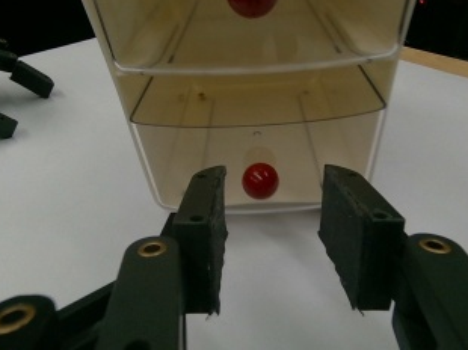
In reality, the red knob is 0.7 in wide.
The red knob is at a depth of 6.0 in.
